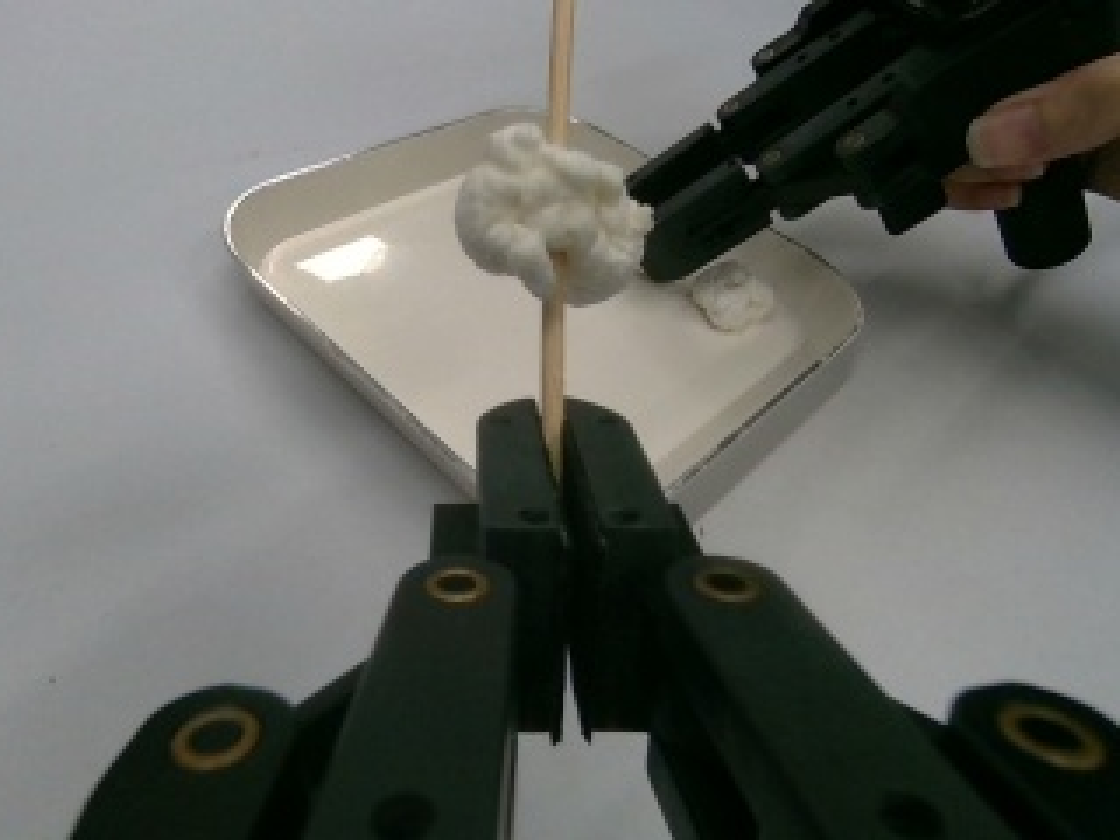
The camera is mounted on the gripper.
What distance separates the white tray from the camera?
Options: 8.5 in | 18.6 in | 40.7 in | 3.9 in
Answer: 8.5 in
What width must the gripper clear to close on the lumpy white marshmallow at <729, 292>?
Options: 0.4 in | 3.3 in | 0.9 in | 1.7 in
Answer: 0.9 in
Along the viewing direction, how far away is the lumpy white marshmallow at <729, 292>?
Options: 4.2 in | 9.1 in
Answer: 9.1 in
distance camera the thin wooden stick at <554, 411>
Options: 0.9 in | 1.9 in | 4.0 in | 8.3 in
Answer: 4.0 in
